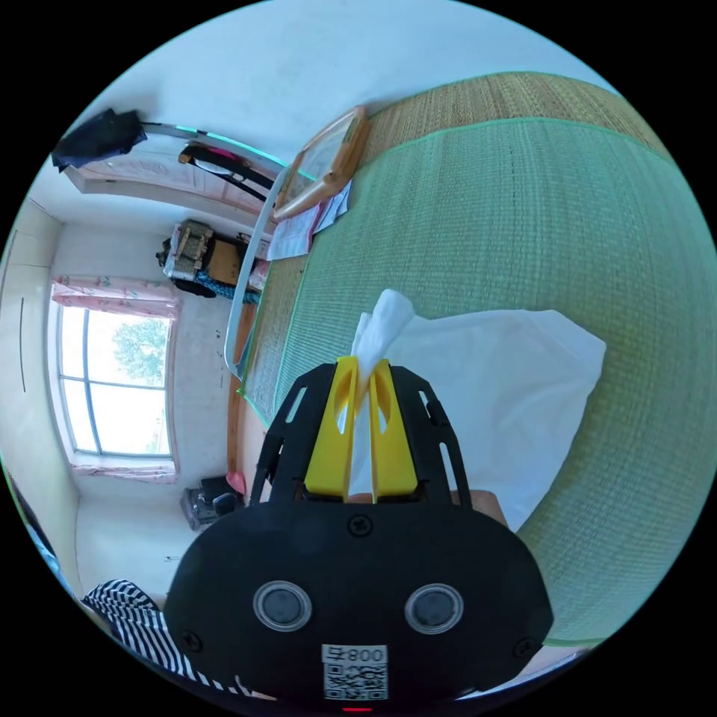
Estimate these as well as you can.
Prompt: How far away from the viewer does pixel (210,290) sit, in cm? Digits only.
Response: 232.0

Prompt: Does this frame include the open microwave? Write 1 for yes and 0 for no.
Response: 0

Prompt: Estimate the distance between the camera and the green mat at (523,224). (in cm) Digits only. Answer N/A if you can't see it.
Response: 21.5

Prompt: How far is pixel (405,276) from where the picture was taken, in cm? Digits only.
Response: 36.6

